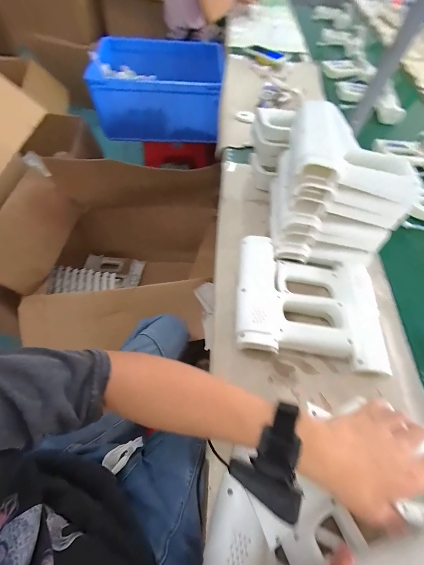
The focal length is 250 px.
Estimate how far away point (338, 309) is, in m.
0.404
